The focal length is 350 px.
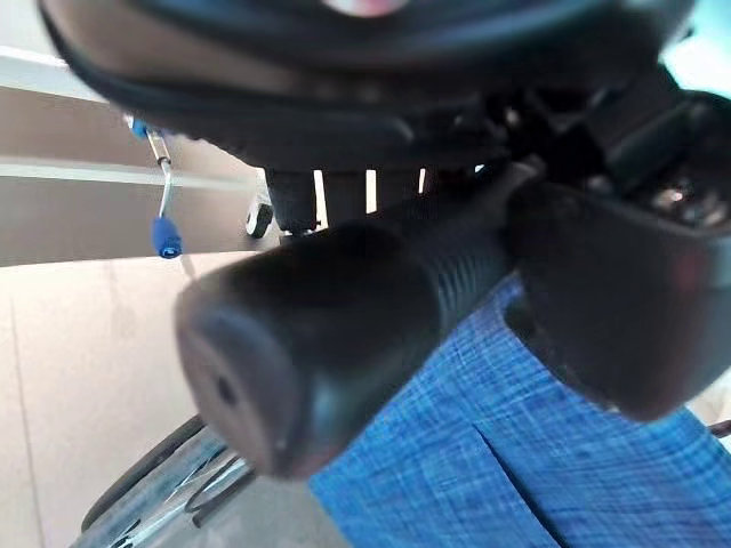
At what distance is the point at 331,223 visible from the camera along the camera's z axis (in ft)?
0.381

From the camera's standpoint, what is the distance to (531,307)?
7.1cm

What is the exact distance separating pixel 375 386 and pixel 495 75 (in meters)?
0.049

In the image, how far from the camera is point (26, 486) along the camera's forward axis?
1.624 feet

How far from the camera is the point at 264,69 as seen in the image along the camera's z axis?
0.046 m

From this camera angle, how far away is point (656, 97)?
0.157ft

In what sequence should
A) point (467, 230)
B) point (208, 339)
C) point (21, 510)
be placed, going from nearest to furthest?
point (208, 339), point (467, 230), point (21, 510)

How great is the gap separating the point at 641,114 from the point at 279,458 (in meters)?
0.068

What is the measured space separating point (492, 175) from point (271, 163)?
4.7 centimetres

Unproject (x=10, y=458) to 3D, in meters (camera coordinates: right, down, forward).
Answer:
(-0.553, 0.256, 0.503)

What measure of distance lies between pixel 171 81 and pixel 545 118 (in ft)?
0.182

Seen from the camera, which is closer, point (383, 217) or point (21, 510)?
point (383, 217)

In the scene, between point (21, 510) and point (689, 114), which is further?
point (21, 510)

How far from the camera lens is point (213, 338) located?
1.74 inches

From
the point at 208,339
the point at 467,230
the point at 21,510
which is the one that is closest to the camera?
the point at 208,339

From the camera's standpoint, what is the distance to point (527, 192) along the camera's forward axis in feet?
0.216

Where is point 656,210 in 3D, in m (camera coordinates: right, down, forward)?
(0.041, -0.011, 0.051)

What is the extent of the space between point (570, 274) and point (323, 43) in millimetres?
52

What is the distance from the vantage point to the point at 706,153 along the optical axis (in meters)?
0.049

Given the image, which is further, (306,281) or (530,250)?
(530,250)

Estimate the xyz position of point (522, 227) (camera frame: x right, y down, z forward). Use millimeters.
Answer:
(28, -12, 68)

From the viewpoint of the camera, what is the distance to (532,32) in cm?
4.5
